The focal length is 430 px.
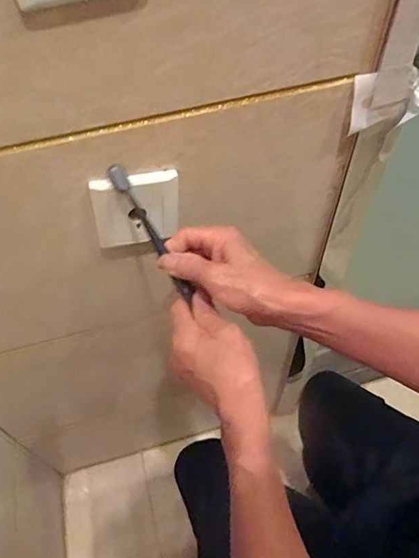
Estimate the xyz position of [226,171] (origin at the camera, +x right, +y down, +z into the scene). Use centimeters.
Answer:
(1.6, -10.6, 42.1)

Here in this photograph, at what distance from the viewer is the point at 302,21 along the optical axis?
0.33 metres

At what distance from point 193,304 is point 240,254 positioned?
62 mm

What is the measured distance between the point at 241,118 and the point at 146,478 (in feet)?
2.68

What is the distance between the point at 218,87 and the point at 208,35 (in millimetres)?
42

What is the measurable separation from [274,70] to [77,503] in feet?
2.95

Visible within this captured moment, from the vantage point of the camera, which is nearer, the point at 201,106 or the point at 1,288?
the point at 201,106

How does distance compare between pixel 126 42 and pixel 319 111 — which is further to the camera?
pixel 319 111

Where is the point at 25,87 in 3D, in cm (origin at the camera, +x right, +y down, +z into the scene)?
(-13.2, -13.8, 29.9)

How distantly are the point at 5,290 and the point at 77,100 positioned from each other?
0.24 meters

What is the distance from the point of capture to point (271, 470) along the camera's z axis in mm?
307

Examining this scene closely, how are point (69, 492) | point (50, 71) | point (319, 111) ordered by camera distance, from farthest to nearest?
point (69, 492) > point (319, 111) > point (50, 71)

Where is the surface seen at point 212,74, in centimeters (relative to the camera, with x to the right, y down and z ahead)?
(0.2, -16.3, 33.8)

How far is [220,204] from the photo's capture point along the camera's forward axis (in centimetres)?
44.6

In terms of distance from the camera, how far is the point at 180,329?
35.5 cm

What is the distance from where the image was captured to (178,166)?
395 millimetres

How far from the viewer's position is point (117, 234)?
42.6 centimetres

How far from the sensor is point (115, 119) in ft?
1.12

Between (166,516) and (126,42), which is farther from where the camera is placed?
(166,516)

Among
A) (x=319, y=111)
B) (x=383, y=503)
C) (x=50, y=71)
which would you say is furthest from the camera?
(x=383, y=503)

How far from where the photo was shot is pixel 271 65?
1.141ft

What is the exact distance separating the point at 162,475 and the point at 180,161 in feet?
2.54

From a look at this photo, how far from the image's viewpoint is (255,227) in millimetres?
487
